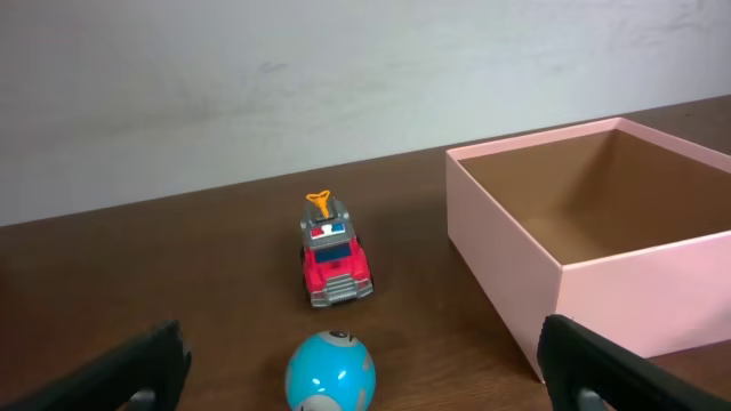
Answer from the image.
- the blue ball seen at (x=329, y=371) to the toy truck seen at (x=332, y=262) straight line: 0.121 m
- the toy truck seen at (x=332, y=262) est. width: 0.052 m
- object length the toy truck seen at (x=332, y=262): 0.109 m
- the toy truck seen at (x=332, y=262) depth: 0.336 m
